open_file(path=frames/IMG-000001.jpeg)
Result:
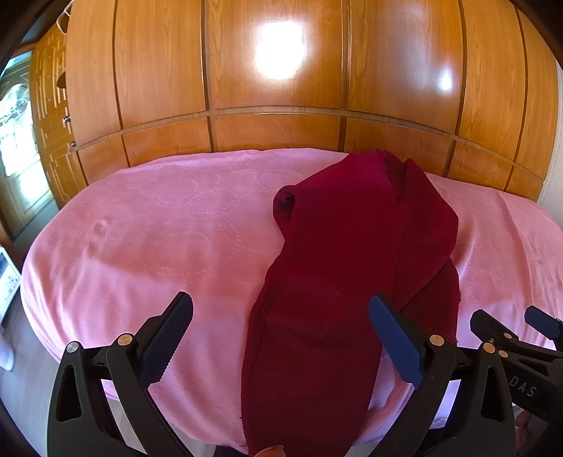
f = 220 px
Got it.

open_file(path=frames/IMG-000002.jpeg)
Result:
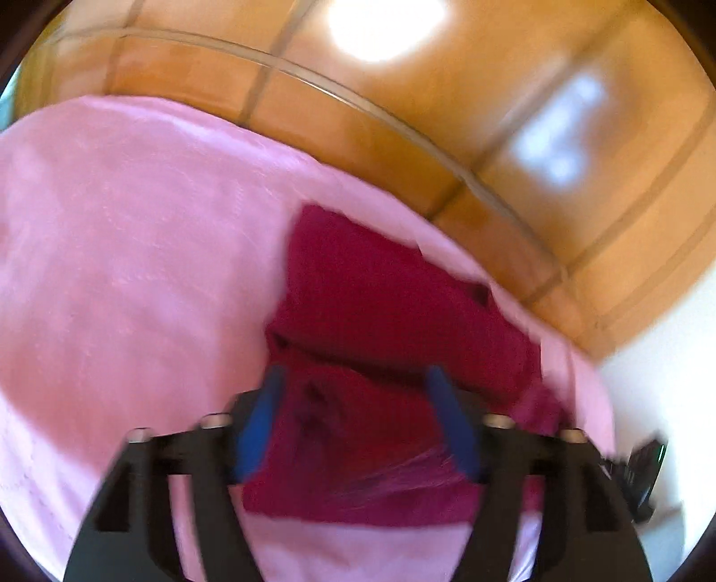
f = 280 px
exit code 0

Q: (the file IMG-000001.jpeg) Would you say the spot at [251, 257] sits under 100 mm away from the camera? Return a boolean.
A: false
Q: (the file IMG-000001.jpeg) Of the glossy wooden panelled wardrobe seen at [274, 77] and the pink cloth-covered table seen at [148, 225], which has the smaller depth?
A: pink cloth-covered table
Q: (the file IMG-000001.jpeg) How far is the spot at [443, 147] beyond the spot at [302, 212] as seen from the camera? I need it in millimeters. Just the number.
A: 191
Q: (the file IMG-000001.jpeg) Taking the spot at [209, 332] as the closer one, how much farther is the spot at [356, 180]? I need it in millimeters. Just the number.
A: 175
